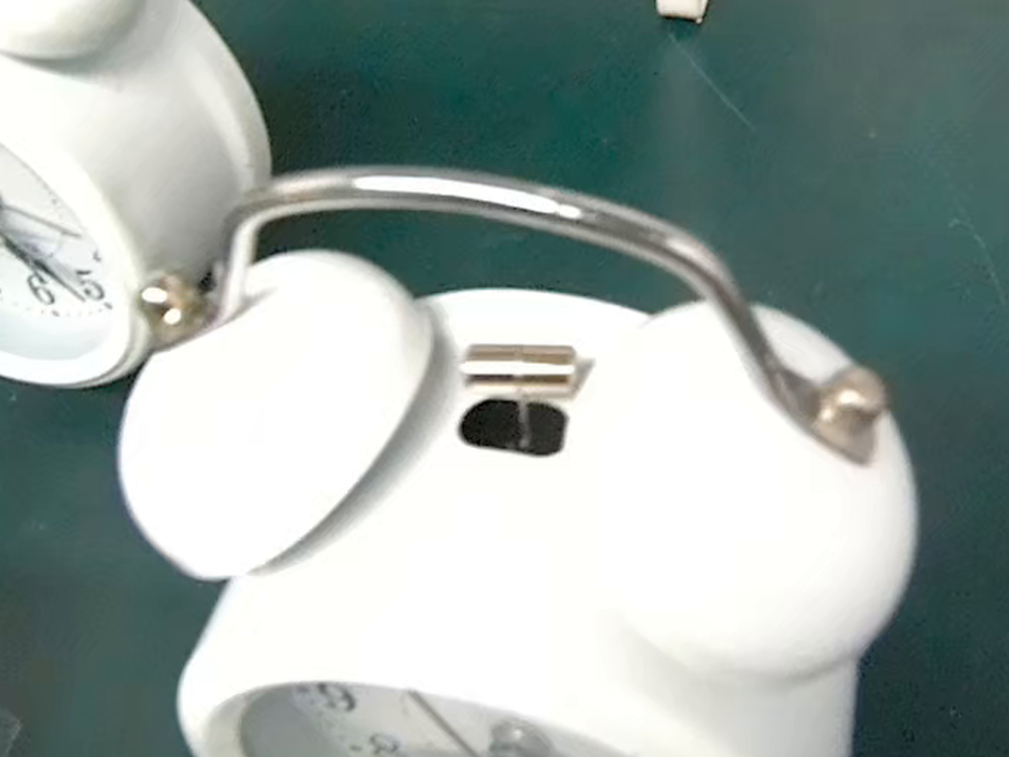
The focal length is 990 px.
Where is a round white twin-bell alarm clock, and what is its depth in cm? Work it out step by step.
Pixel: (553, 520)
Endpoints: (119, 473), (869, 642)
Span in the image = sqrt((869 - 119)**2 + (642 - 473)**2) = 769 px
Real span ~ 8.0 cm
Distance from the camera = focal length * real span / span in the image = 990 * 8.0 / 769 = 10.3 cm
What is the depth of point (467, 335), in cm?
11.5
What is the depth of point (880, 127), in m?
0.257
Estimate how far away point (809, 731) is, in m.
0.107
